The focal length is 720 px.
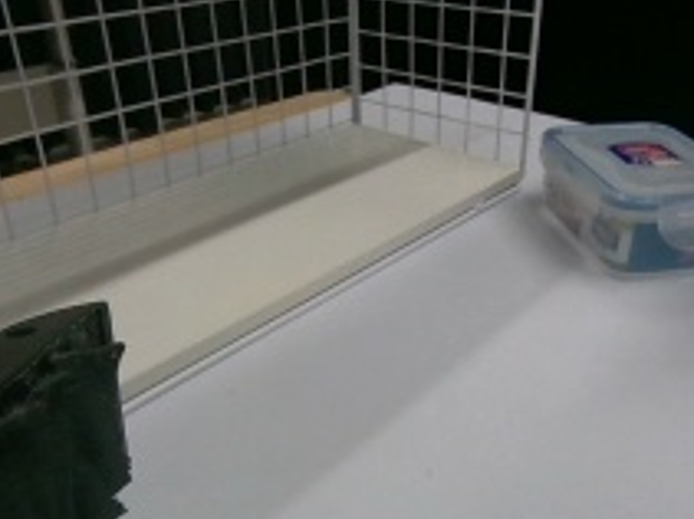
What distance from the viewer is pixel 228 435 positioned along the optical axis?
281mm

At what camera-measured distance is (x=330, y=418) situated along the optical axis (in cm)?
28.9

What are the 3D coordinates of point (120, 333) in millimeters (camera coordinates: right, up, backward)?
(-100, -33, -324)

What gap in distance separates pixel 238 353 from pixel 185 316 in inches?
1.18

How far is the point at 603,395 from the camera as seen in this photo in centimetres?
29.6

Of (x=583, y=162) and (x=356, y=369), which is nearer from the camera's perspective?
(x=356, y=369)

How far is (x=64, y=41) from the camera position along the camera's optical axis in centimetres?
47.2

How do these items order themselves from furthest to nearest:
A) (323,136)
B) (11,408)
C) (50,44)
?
(323,136), (50,44), (11,408)

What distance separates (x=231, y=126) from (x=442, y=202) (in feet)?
0.77

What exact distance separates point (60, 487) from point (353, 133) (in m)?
0.51

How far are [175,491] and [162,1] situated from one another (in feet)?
1.35

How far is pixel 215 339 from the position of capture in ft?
1.06

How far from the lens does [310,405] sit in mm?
296

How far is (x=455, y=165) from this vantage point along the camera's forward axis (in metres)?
0.50

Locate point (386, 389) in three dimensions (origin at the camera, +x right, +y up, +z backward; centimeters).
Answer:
(1.7, -5.6, -30.5)

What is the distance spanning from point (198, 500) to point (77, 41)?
1.245 feet

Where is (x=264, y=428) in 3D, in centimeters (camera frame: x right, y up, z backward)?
(-3.2, -6.8, -28.4)

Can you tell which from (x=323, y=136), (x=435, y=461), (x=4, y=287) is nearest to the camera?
(x=435, y=461)

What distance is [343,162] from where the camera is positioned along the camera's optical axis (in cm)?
50.8

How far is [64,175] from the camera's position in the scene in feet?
1.68

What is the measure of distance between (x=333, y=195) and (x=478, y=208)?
3.69 inches

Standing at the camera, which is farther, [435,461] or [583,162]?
[583,162]

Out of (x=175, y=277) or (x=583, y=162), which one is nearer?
(x=175, y=277)
